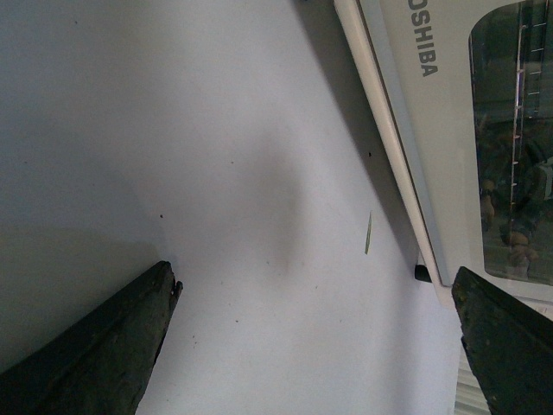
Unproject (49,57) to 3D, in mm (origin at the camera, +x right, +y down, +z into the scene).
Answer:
(-50, -34, 75)

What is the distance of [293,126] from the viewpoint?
157 mm

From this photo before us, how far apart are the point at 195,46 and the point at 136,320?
8.3 centimetres

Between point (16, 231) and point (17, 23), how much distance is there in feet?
0.140

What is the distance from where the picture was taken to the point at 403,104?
16.3 centimetres

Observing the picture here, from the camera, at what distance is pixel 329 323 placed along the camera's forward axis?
20.0 cm

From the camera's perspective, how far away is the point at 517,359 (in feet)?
0.246

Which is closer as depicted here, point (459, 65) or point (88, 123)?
point (88, 123)

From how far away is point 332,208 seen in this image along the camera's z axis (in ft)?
0.641

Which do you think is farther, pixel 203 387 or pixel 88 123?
pixel 203 387

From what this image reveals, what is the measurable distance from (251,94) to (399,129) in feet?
0.280

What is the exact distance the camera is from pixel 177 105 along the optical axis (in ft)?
0.340

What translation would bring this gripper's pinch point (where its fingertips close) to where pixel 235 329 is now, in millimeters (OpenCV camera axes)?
(-26, 26, 28)

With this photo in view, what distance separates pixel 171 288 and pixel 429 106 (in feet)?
0.455

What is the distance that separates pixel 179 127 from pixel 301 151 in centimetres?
7.2

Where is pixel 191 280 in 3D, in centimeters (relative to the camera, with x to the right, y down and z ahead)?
(-2.7, 2.2, 11.0)

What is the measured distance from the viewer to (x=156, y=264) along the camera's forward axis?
0.298 feet

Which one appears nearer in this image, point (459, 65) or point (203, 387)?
point (203, 387)

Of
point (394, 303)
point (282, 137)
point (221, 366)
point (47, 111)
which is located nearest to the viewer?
point (47, 111)

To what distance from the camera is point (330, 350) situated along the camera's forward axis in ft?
0.666

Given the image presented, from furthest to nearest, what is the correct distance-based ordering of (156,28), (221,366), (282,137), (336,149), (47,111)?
(336,149) > (282,137) > (221,366) > (156,28) > (47,111)

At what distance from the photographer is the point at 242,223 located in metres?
0.130

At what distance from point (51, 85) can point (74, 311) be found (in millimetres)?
52

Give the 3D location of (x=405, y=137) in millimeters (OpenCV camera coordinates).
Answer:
(67, -39, 179)

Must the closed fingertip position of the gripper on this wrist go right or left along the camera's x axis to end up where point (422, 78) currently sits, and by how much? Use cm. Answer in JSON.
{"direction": "right", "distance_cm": 5.4}

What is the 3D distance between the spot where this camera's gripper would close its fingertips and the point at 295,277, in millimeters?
65

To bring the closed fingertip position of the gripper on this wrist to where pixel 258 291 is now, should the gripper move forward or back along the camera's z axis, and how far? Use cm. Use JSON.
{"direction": "forward", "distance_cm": 3.9}
